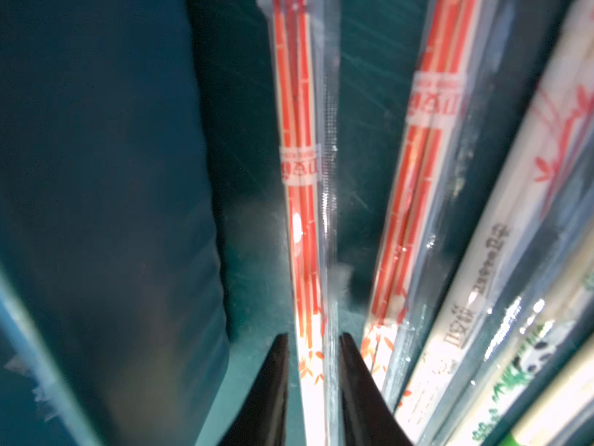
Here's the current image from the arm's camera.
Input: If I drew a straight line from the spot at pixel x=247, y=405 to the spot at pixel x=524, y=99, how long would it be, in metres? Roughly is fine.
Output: approx. 0.11 metres
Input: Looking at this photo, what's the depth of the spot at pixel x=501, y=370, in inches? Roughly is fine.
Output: approx. 4 inches
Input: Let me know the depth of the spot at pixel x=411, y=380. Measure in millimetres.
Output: approx. 110 millimetres
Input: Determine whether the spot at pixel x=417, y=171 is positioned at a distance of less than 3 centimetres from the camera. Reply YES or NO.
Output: NO
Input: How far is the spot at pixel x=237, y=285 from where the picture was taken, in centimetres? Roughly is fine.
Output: approx. 12 centimetres
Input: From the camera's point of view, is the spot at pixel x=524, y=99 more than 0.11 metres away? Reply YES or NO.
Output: NO
